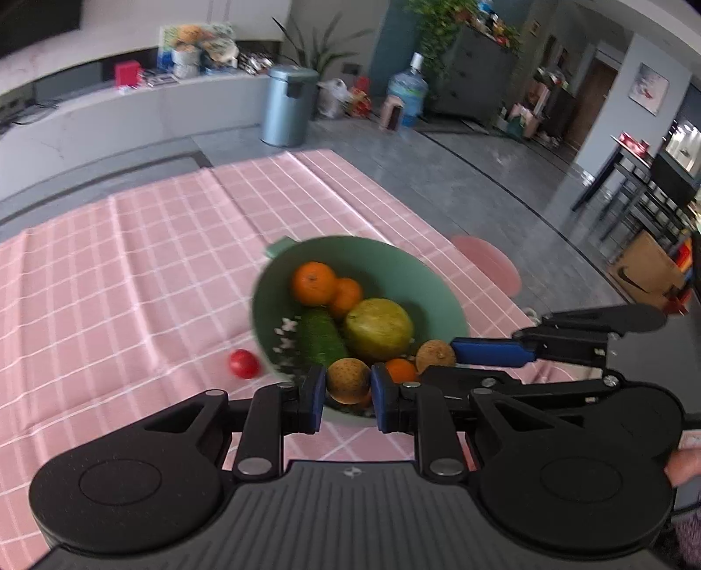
[INFO] the spot at pixel (437, 236) z distance from camera (cm): 52.8
[INFO] the spot at pixel (437, 236) to the yellow-green round fruit at (379, 329) straight line (cm): 29.1
[INFO] the grey bin at (289, 105)–the red tomato at (243, 364) distance (cm): 144.3
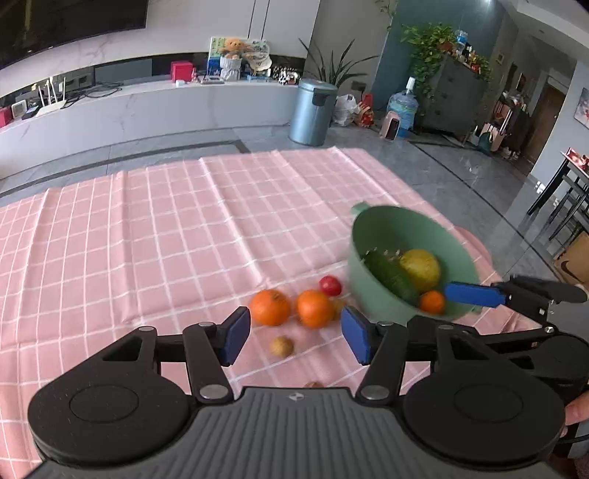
[INFO] the small brown fruit at (282, 346) z distance from camera (cm): 26.7
[INFO] the green colander at (368, 236) to the small brown fruit at (282, 346) straight line (cm): 20.9
[INFO] the spot at pixel (384, 331)–the red tomato at (330, 286) distance (cm): 23.5
